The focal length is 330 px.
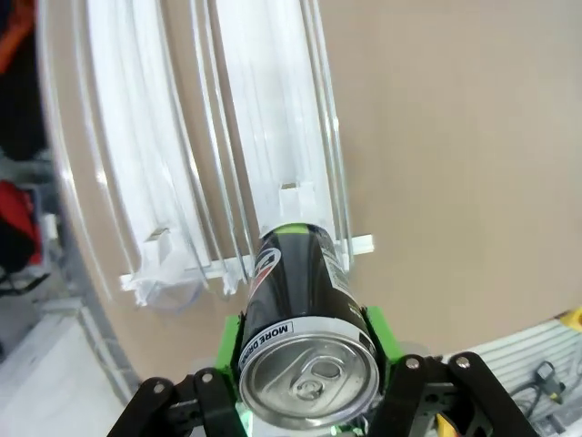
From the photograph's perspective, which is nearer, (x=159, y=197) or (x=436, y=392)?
(x=436, y=392)

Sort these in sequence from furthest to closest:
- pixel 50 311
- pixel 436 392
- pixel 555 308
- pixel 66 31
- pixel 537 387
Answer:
pixel 50 311 > pixel 537 387 > pixel 555 308 > pixel 66 31 > pixel 436 392

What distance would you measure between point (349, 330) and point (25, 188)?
1.451m

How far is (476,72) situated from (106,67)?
329 mm

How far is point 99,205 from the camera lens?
0.274 metres

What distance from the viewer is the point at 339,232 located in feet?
0.963

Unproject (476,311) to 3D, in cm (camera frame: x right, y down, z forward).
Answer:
(20.9, 9.0, 34.1)

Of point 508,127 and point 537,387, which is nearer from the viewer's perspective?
point 508,127

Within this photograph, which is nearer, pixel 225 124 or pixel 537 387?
pixel 225 124

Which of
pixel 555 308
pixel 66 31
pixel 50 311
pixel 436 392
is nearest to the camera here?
pixel 436 392

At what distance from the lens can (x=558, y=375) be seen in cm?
60.3

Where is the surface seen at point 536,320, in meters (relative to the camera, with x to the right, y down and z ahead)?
(0.326, 0.118, 0.357)

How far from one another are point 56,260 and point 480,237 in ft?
5.059

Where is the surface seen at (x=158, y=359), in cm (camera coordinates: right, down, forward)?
(-16.2, 14.5, 34.2)

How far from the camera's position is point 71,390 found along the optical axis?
1.155 meters

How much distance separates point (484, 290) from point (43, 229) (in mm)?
1451

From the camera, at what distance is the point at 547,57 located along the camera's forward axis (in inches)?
9.32

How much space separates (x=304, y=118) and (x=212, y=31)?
0.106 metres

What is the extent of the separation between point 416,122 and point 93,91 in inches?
11.40

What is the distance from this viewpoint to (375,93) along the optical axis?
0.829 feet

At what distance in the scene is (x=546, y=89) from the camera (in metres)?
0.250

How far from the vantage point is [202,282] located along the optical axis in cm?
30.3

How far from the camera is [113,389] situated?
1.461 metres
